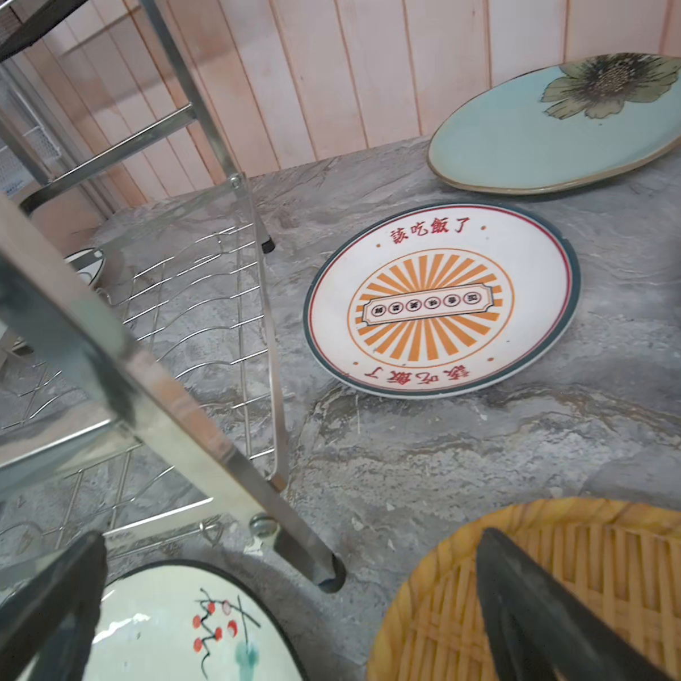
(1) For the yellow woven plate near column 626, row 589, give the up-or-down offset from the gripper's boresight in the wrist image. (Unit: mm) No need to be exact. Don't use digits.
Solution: down fifty-one millimetres
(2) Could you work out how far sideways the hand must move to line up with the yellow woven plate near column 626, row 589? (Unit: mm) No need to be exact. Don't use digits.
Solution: right one hundred twenty-three millimetres
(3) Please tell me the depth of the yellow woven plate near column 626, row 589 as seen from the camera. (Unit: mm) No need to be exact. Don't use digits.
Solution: one hundred thirty-seven millimetres
